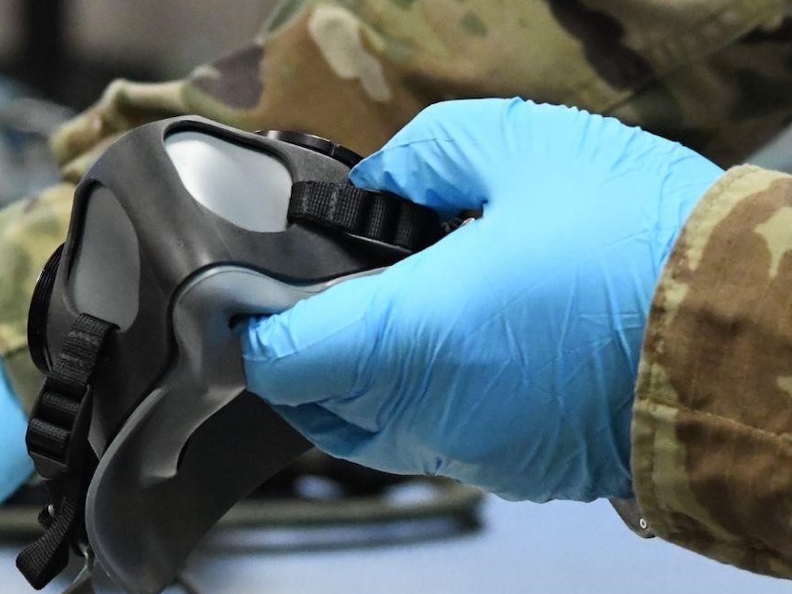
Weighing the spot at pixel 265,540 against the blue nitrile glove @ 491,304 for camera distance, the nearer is the blue nitrile glove @ 491,304.
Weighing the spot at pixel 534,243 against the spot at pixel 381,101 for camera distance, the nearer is the spot at pixel 534,243.
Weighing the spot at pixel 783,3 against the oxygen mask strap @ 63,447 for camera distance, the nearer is the oxygen mask strap @ 63,447.
